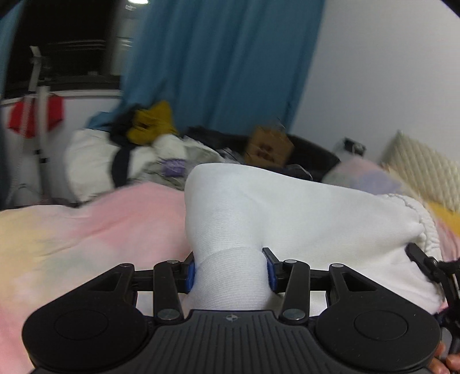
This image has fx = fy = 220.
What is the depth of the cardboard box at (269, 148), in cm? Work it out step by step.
True span: about 30.8 cm
Opposite edges: (247, 144), (291, 152)
Span in pixels = sqrt((291 - 247)^2 + (152 - 144)^2) = 45 px
Depth = focal length * true span / span in pixels = 220 * 30.8 / 45 = 150.6 cm
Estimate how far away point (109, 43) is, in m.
1.05
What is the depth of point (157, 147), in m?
0.93
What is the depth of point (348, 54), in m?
1.21
